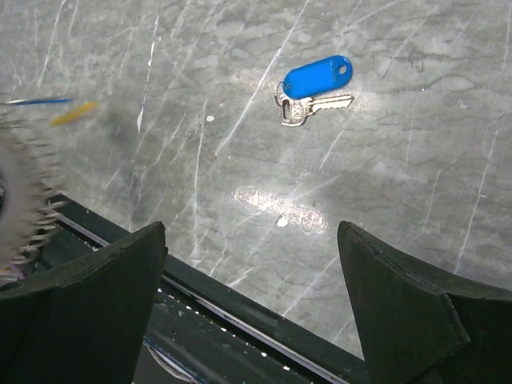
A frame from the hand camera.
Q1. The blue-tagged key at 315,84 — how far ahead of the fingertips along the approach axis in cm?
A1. 11.3 cm

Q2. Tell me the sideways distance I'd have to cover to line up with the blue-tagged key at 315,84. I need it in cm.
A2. Right: 4.1 cm

